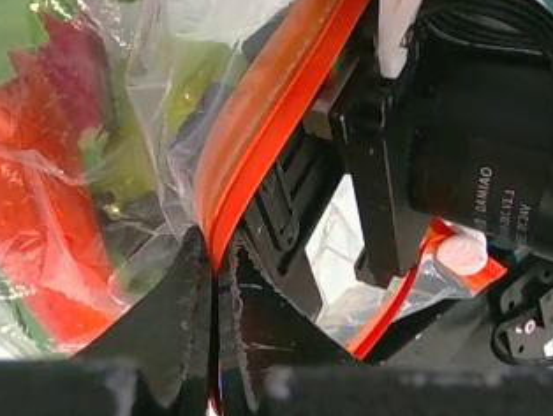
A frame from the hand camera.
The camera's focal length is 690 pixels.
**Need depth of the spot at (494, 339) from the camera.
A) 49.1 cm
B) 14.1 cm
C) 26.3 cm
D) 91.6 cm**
A)

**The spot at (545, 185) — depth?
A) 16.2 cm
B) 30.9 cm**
A)

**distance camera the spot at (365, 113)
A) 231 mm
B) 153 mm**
B)

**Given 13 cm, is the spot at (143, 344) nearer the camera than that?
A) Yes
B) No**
A)

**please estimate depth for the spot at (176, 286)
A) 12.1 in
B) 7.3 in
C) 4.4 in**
C)

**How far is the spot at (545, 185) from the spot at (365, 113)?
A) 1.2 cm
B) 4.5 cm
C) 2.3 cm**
B)

